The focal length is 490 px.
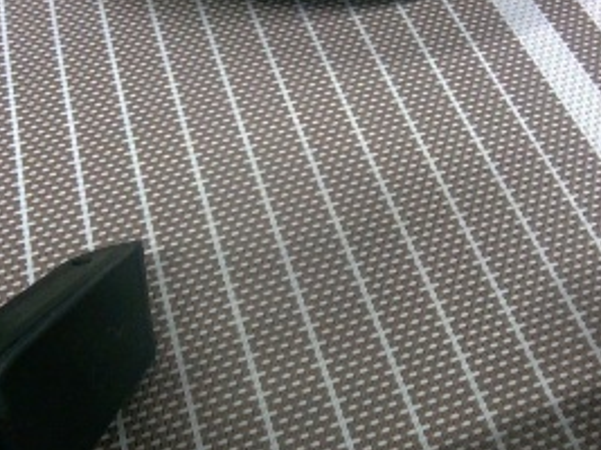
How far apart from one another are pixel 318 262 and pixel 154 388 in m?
0.040

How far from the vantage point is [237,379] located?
93 mm

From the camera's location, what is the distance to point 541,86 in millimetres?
119

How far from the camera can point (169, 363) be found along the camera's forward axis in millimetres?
96

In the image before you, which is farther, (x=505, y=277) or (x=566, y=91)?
(x=566, y=91)

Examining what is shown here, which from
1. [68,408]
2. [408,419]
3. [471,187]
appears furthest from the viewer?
[471,187]

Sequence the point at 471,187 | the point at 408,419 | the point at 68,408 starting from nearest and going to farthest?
the point at 68,408 → the point at 408,419 → the point at 471,187

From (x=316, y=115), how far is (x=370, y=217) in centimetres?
3.0

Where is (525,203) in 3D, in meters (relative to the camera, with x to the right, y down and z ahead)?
(0.050, -0.005, 0.105)

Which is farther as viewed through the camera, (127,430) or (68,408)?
(127,430)

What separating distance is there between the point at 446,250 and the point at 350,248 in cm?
2.0

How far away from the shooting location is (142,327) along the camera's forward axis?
0.291 feet

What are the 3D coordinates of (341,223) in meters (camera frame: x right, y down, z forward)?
(0.009, 0.000, 0.106)

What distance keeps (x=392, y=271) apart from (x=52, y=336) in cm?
6.2

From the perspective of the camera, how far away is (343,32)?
0.430 ft

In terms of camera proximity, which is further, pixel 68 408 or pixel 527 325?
pixel 527 325

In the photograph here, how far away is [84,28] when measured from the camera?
138mm

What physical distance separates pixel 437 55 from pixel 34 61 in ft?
0.342

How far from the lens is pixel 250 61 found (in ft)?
0.422

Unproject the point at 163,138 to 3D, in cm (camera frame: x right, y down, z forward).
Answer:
(-3.2, -2.0, 12.0)

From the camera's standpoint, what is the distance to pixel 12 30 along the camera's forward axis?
139mm

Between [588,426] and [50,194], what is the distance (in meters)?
0.121

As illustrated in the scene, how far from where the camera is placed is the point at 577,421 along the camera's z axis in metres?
0.084
